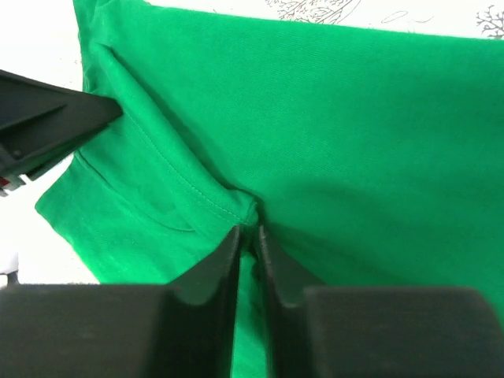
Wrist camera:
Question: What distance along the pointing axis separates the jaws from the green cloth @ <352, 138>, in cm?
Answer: 1.4 centimetres.

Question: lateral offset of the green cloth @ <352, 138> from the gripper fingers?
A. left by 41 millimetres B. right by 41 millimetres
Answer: B.

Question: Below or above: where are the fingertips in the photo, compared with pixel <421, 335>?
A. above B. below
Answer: A.

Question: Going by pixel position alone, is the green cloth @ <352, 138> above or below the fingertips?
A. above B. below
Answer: A.

